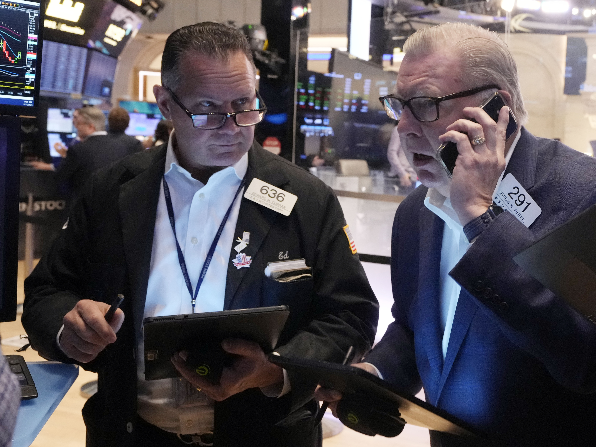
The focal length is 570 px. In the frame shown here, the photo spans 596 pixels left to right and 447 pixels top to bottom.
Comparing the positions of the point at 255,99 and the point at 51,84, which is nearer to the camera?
the point at 255,99

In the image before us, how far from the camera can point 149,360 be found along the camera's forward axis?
4.42 feet

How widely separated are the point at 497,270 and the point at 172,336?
719 mm

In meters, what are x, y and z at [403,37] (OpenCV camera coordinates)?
(0.89, -1.56, 4.84)

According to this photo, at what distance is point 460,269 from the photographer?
1.20 m

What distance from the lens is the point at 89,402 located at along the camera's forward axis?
68.1 inches

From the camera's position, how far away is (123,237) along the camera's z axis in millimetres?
1677

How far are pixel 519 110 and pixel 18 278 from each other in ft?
20.2

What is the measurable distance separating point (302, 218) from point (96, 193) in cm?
66

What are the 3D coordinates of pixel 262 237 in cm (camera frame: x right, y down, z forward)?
(-10, 4, 167)

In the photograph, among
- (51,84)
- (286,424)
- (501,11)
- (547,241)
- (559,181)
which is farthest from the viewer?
(51,84)

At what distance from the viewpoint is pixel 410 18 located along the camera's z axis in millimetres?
4868

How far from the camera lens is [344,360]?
1.57 metres

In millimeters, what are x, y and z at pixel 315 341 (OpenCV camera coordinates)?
(47, 322, 1564)

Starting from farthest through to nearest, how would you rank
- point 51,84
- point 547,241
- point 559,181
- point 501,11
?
point 51,84 → point 501,11 → point 559,181 → point 547,241

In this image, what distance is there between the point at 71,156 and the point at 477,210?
5.03 meters

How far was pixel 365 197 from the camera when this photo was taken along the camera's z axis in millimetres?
5070

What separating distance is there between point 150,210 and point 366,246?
3.52m

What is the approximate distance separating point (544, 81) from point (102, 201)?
12.5 feet

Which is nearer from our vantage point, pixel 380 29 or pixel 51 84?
pixel 380 29

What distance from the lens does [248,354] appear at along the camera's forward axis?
137 cm

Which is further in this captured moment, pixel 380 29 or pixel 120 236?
pixel 380 29

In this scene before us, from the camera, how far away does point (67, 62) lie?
7394 millimetres
